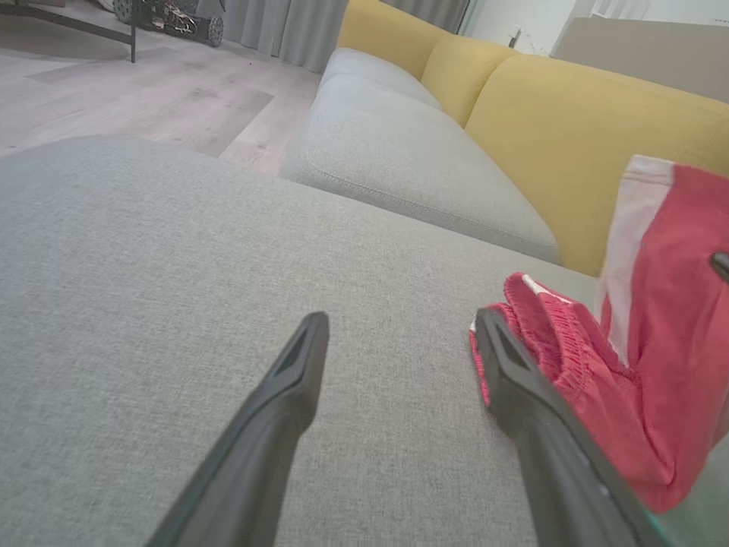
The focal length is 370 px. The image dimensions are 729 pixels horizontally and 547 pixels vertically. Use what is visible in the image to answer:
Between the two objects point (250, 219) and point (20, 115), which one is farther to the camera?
point (20, 115)

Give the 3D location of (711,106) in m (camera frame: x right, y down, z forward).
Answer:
(0.604, -0.294, 0.583)

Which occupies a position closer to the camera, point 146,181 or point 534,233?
point 146,181

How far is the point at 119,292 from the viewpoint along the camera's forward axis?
0.231 meters

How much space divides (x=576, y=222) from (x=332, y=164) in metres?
0.522

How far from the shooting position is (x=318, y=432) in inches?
7.64

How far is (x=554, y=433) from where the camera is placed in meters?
0.064

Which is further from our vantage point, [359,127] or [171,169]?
[359,127]

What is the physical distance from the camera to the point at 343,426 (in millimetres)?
200

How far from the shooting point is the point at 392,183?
0.644 meters

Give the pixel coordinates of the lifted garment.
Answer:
[642, 343]

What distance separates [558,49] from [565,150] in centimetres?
110.3

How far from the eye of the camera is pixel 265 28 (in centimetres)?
326.2

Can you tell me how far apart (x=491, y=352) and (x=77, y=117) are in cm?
157.0

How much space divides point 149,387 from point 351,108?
878mm

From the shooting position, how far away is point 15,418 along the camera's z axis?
164 millimetres

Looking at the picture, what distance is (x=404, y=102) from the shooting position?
4.129 feet

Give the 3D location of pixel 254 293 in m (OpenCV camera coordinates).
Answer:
(-0.074, 0.014, 0.260)

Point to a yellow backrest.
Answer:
(597,121)
